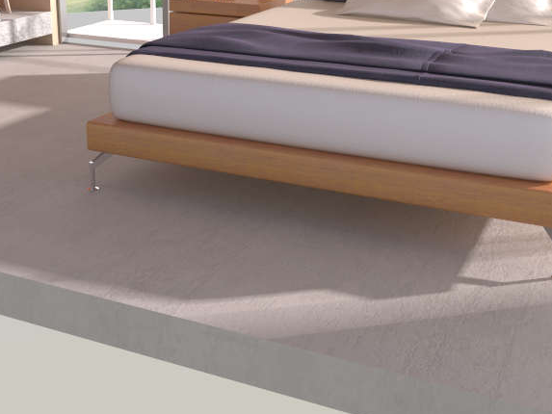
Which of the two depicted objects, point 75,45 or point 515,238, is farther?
point 75,45

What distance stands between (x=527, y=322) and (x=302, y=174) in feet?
3.28

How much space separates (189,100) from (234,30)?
770 millimetres

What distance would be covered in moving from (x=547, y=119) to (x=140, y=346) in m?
1.55

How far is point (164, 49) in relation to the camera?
3739 mm

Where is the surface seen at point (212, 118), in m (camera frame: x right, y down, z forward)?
(-0.26, -0.35, 3.42)

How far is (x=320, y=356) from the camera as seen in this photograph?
251 cm

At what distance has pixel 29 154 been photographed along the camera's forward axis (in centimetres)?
416

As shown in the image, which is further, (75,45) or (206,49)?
(75,45)

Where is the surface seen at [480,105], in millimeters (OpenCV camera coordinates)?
(700, -349, 3034)

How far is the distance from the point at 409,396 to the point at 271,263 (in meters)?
0.82

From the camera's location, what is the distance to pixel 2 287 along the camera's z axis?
2938 millimetres

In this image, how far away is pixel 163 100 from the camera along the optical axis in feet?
11.4

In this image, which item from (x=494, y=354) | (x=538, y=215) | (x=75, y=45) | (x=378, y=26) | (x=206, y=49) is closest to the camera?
(x=494, y=354)

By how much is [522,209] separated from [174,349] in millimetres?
1282

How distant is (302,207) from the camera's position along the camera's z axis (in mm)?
3607

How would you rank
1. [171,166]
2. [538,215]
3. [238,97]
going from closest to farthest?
[538,215]
[238,97]
[171,166]

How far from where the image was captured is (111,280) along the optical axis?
2.89 meters

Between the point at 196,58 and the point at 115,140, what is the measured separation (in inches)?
19.1

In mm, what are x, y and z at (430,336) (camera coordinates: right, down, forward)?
(464, 393, 2632)

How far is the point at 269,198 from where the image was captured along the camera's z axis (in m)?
3.69

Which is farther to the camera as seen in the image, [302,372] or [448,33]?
[448,33]

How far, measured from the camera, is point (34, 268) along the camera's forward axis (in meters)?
2.96
